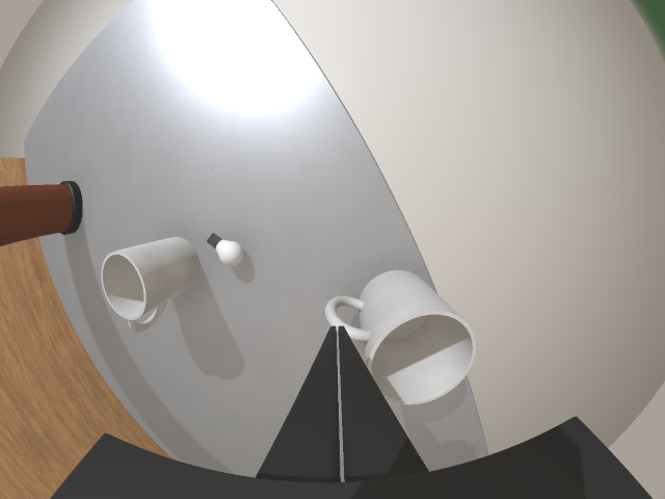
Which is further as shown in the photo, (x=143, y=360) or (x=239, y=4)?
(x=143, y=360)

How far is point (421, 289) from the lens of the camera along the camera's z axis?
212 mm

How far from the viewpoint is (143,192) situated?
272 mm

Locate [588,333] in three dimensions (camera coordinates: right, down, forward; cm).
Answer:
(162.0, 52.9, 101.7)

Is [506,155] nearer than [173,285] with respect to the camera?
No

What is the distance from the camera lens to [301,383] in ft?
1.009

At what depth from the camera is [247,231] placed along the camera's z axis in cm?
27.7

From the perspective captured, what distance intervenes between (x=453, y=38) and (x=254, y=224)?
1.221 metres

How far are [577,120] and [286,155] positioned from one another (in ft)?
5.164

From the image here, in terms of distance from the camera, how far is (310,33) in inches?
32.63

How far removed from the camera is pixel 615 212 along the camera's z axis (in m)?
0.888

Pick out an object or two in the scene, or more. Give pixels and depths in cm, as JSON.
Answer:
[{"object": "bulb", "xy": [227, 250], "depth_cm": 25.4}, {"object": "mug", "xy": [414, 345], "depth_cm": 26.2}]

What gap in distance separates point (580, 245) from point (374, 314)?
146.8cm

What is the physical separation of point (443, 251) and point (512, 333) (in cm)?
60.4

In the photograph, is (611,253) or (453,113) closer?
(453,113)

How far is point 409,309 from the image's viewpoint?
0.576 ft

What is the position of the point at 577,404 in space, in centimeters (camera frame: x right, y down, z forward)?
(191.6, 121.6, 112.4)

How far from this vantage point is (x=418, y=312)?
167mm
